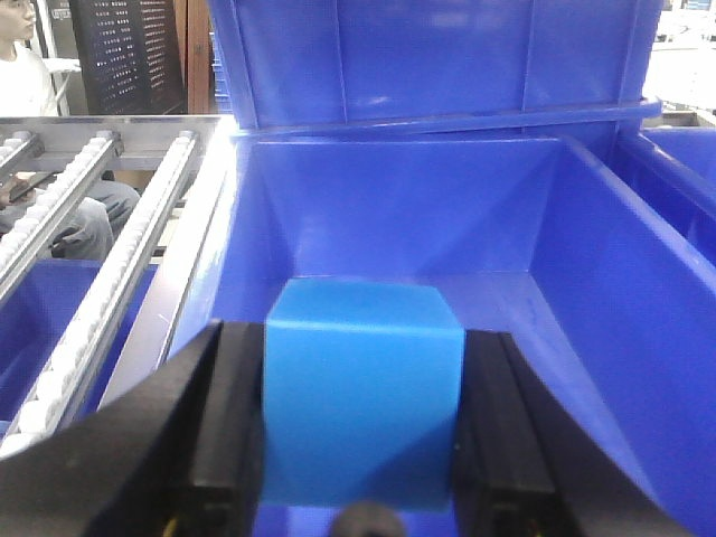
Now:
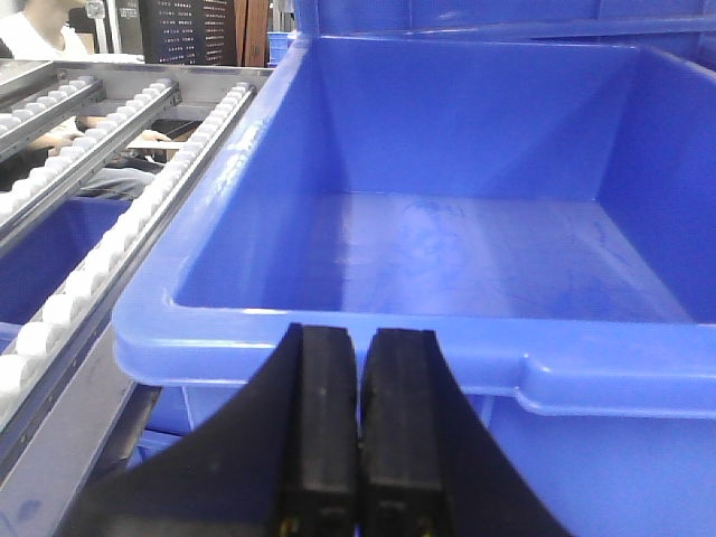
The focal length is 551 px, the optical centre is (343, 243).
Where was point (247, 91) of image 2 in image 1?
[192, 140]
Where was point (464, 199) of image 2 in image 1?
[407, 278]
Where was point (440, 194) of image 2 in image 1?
[384, 273]
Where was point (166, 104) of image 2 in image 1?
[109, 157]
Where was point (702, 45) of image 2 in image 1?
[618, 131]
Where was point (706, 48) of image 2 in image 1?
[623, 134]
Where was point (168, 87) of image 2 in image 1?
[109, 140]
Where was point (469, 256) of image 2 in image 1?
hidden
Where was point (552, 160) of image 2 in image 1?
[486, 240]
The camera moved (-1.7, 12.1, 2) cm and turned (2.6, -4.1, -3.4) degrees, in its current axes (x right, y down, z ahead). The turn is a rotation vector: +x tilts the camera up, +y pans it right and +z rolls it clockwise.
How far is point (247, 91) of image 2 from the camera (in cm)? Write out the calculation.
Same point in image 1: (192, 140)
Lens distortion: small
Corrected for the turn = (192, 140) rotated by (-2.6, 4.1, 3.4) degrees = (240, 160)
Parallax in y = 160 − 91 = 69 px
Pixels from centre = 160 − 243 = -83 px
Depth = (focal length × move down − pixels from centre × move ahead) / parallax = (551 × 12.1 − (-83) × 2) / 69 = (6667.1 − (-166)) / 69 = 6833.1 / 69 = 99.0 cm
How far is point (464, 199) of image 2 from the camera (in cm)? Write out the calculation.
Same point in image 1: (407, 278)
Lens distortion: small
Corrected for the turn = (407, 278) rotated by (-2.6, 4.1, 3.4) degrees = (445, 309)
Parallax in y = 309 − 199 = 110 px
Pixels from centre = 309 − 243 = 66 px
Depth = (focal length × move down − pixels from centre × move ahead) / parallax = (551 × 12.1 − 66 × 2) / 110 = (6667.1 − 132) / 110 = 6535.1 / 110 = 59.4 cm
